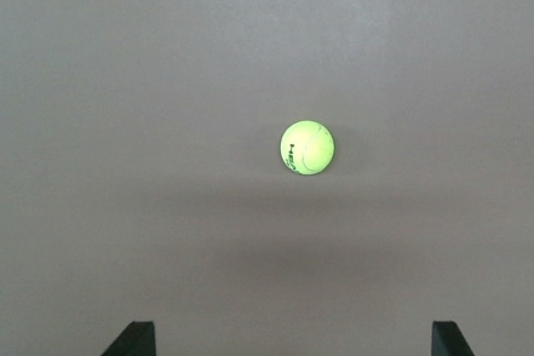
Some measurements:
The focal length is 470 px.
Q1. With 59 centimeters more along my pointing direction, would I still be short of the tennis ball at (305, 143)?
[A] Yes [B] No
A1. B

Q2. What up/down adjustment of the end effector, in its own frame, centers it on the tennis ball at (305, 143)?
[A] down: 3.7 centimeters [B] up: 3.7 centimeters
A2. B

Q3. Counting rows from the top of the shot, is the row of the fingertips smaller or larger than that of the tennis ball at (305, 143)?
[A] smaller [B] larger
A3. B

